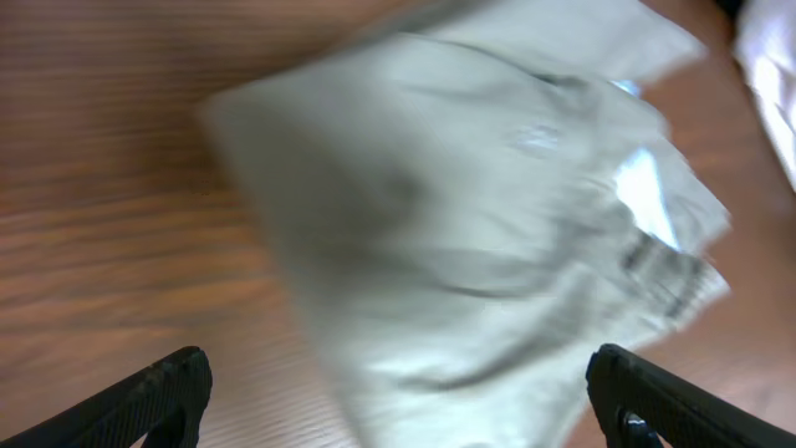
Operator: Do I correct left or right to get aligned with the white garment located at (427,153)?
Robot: Right
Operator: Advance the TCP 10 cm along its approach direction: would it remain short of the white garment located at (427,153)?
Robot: Yes
